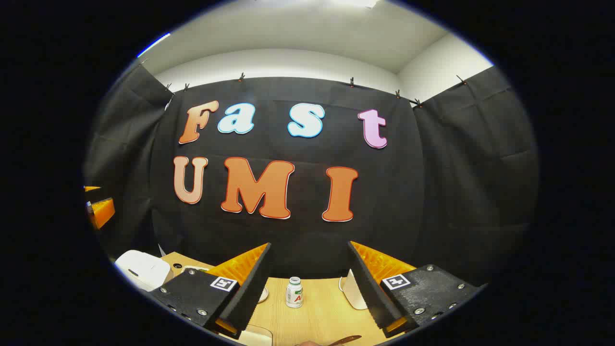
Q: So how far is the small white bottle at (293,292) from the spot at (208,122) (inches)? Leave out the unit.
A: 41.1
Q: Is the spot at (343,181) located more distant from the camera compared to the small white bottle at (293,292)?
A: Yes.
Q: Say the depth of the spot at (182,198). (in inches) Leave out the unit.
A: 26.6
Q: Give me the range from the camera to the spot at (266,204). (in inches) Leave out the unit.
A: 27.9
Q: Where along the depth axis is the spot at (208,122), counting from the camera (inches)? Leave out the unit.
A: 29.1
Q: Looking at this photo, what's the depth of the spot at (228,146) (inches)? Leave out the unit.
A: 28.8
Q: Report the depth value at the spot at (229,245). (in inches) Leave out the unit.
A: 26.6
